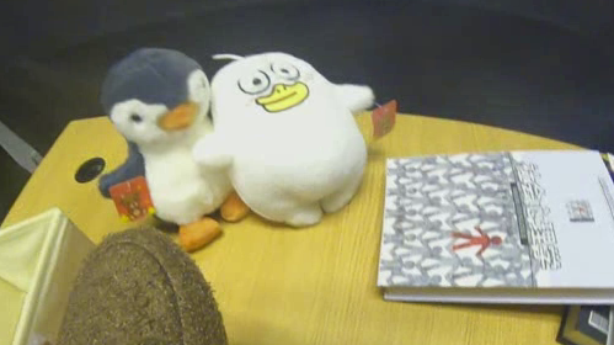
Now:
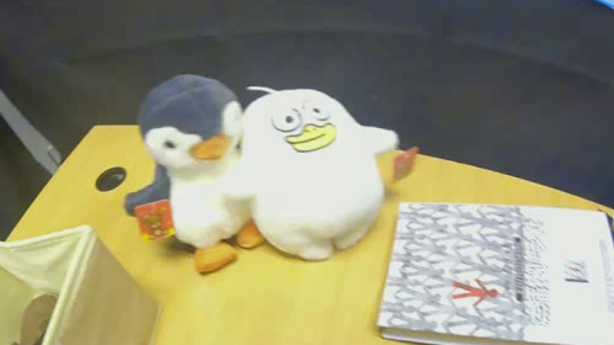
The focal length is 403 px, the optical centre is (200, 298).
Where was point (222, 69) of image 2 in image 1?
[187, 46]
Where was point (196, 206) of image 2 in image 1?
[171, 179]
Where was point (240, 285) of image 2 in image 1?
[229, 259]
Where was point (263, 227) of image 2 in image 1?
[245, 195]
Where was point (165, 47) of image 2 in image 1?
[129, 34]
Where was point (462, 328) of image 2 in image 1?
[468, 279]
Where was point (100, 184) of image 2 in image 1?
[79, 176]
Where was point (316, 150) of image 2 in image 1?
[288, 109]
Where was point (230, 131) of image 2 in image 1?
[197, 98]
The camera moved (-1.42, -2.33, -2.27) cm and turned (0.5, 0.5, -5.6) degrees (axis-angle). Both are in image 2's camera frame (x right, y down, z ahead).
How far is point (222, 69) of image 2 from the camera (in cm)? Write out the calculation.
Match in image 1: (187, 46)
Lens distortion: too large to triangulate
Depth by eye ≈ 55.7 cm
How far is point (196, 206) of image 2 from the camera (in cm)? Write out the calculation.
Match in image 1: (171, 179)
Lens distortion: too large to triangulate
Depth by eye ≈ 40.5 cm
